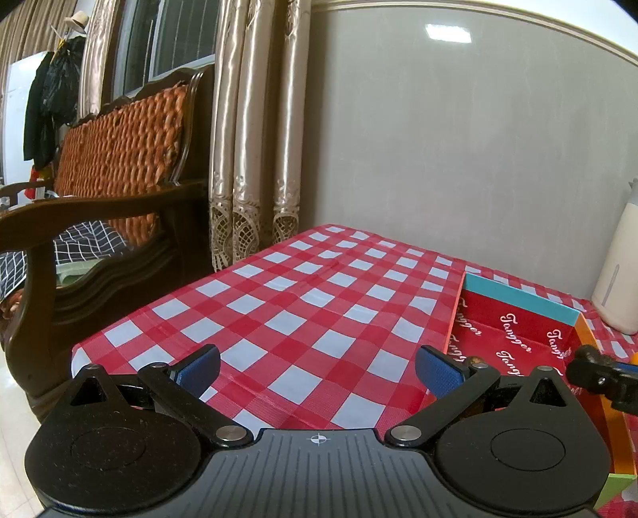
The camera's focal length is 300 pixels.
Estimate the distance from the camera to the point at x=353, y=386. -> Somewhere near 228 millimeters.
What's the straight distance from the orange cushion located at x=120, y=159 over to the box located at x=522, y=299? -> Somewhere around 1111 millimeters.
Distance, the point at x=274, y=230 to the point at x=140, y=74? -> 1385 millimeters
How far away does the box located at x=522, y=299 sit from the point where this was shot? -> The box located at x=522, y=299 sits about 287 millimeters away.
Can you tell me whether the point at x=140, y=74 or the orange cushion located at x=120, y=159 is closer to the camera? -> Should be the orange cushion located at x=120, y=159.
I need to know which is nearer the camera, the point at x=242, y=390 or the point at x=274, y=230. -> The closer one is the point at x=242, y=390.
